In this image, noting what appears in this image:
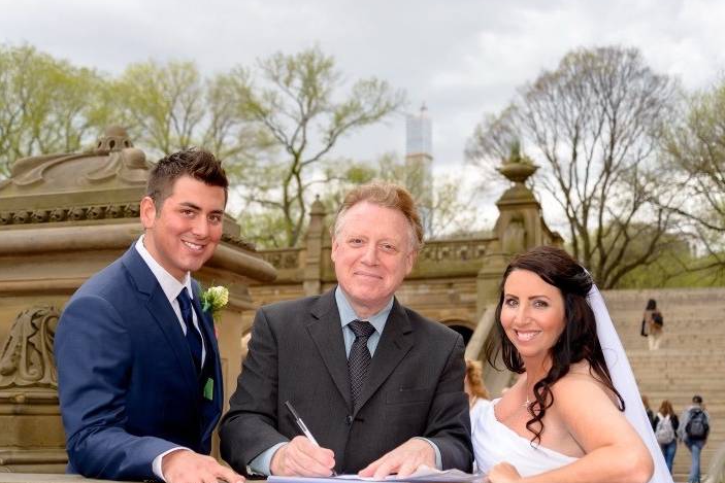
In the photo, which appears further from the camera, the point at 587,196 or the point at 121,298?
the point at 587,196

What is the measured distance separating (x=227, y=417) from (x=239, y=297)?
2.70m

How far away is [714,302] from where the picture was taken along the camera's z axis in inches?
1130

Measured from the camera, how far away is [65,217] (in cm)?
517

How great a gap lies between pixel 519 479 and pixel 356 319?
2.36 feet

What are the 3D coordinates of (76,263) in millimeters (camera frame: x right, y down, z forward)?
(-1421, 108, 5088)

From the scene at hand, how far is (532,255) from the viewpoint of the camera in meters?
3.31

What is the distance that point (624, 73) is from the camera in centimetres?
3985

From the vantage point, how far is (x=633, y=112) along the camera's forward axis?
39.7m

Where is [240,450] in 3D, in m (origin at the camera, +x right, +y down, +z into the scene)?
(-0.36, 0.61, 2.98)

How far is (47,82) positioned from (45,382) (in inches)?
1460

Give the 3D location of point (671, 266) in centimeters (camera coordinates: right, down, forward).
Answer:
(1383, 111, 4563)

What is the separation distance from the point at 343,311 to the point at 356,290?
16cm

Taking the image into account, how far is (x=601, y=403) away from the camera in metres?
2.98

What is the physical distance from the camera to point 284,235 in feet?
145

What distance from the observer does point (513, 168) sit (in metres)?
22.9

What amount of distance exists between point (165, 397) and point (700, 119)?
38.7 m

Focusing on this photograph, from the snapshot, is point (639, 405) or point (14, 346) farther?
point (14, 346)

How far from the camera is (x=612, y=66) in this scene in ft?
131

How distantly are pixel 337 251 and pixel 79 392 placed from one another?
87 cm

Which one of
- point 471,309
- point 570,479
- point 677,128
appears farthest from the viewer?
point 677,128

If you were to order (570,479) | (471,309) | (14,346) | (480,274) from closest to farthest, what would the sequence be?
(570,479), (14,346), (480,274), (471,309)

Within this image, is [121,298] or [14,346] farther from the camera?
[14,346]
